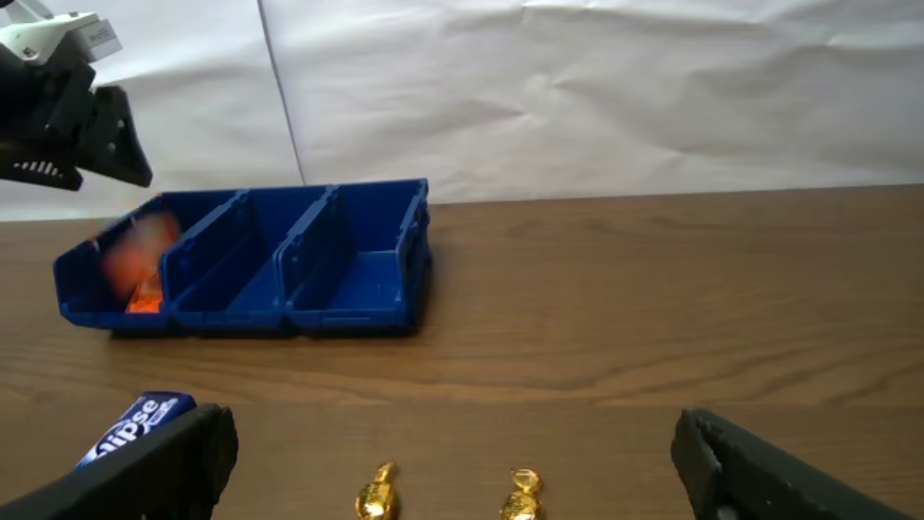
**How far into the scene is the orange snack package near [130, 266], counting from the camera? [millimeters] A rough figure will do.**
454 mm.

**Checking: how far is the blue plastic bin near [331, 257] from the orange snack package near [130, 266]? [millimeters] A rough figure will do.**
197 mm.

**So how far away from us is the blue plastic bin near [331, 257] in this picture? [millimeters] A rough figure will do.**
450 mm.

